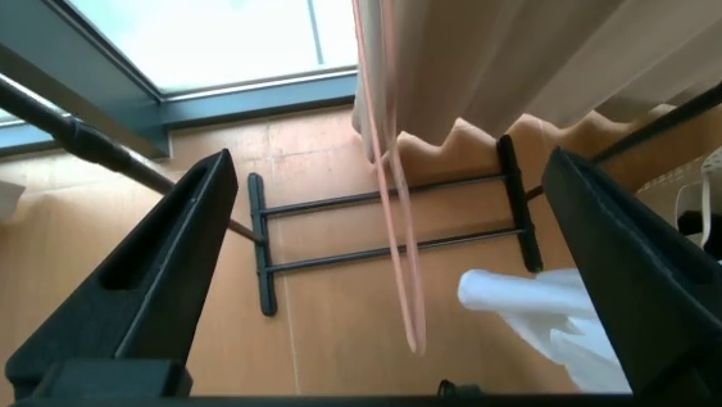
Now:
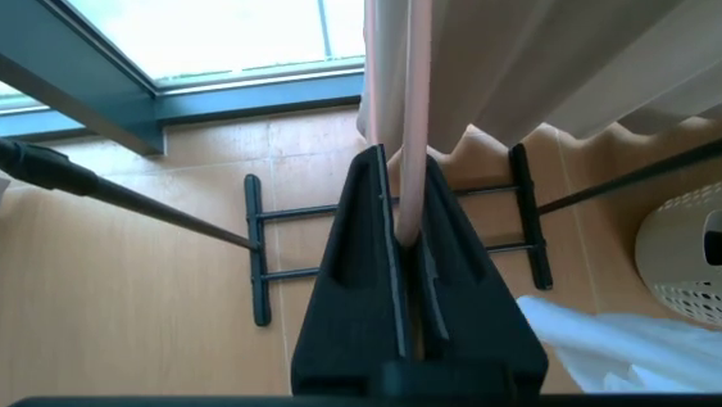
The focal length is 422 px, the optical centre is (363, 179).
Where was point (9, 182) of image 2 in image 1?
[24, 189]
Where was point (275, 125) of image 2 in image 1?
[274, 126]
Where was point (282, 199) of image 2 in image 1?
[284, 196]
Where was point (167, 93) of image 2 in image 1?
[171, 99]
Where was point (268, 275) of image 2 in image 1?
[273, 267]
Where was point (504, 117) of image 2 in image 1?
[489, 109]
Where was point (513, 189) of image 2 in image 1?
[502, 178]
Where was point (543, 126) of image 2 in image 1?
[525, 116]
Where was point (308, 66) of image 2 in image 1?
[303, 69]
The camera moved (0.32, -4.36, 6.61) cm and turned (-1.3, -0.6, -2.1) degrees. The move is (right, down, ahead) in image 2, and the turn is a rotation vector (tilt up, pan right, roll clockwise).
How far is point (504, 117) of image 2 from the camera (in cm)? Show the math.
Same point in image 1: (489, 109)
Lens distortion: small
With the camera's turn undone = (489, 109) rotated by (1.3, 0.6, 2.1) degrees = (497, 104)
Disparity in y = 104 − 117 = -13 px
Pixels from centre = 104 − 179 = -75 px
Depth = (focal length × move down − pixels from centre × move ahead) / disparity = (422 × (-4.36) − (-75) × 6.61) / (-13) = (-1839.92 − (-495.75)) / (-13) = -1344.17 / (-13) = 103.4 cm
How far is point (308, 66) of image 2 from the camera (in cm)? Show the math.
Same point in image 1: (303, 69)
Lens distortion: small
With the camera's turn undone = (303, 69) rotated by (1.3, 0.6, 2.1) degrees = (311, 57)
Disparity in y = 57 − 66 = -9 px, too small to triangulate
Estimated depth ≈ 117.9 cm
